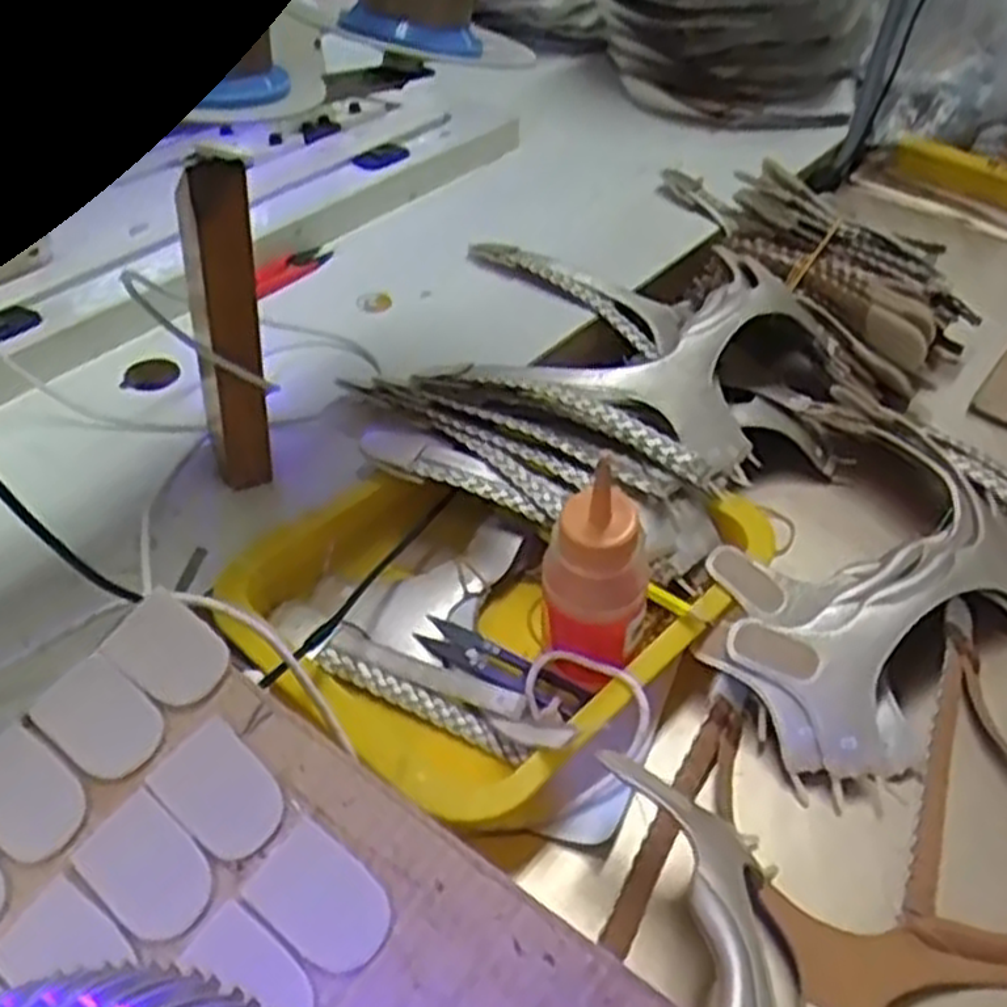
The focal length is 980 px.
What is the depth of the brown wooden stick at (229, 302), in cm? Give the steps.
Opposite edges: (207, 156), (240, 489)
True size: about 16.9 cm
Size in the image = sqrt((240 - 207)^2 + (489 - 156)^2) = 335 px
Depth = focal length * true size / size in the image = 980 * 16.9 / 335 = 49.4 cm
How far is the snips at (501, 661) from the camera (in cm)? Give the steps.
Opposite edges: (418, 633), (583, 705)
True size: about 9.1 cm
Size in the image = sqrt((583 - 418)^2 + (705 - 633)^2) = 180 px
Depth = focal length * true size / size in the image = 980 * 9.1 / 180 = 49.5 cm
